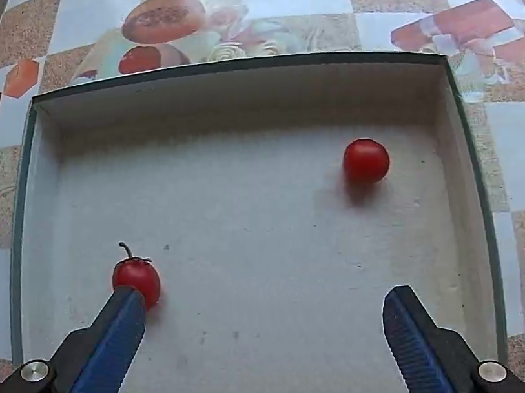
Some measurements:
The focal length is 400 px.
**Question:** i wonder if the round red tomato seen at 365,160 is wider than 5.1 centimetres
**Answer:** Nope

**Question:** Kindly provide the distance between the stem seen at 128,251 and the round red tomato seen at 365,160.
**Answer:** roughly 11.9 centimetres

